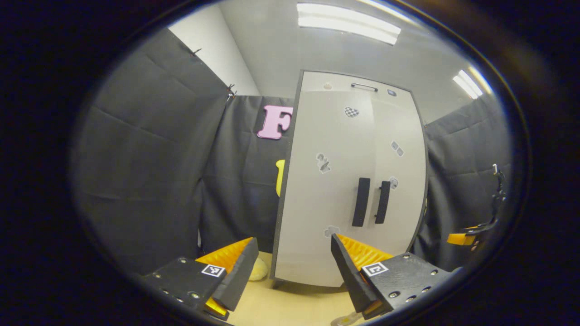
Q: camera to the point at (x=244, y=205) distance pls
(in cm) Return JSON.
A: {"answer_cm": 92.4}
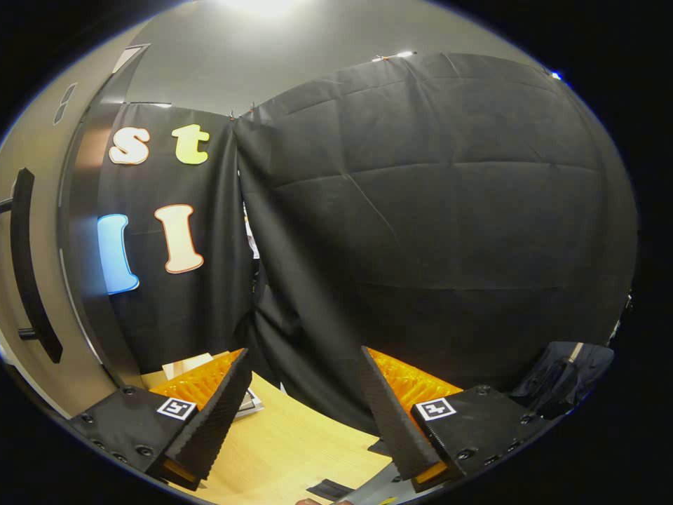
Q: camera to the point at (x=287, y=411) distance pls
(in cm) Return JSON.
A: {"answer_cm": 45.6}
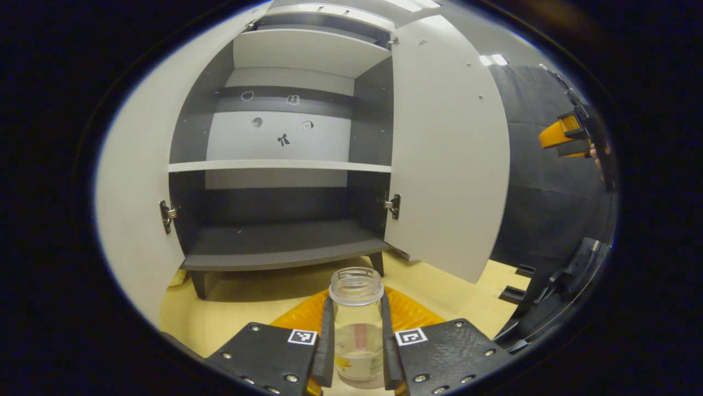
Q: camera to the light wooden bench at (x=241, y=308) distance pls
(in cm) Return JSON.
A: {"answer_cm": 26.7}
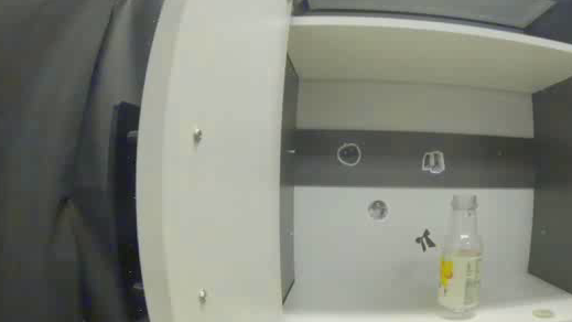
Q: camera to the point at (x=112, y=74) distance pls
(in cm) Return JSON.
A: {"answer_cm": 81.5}
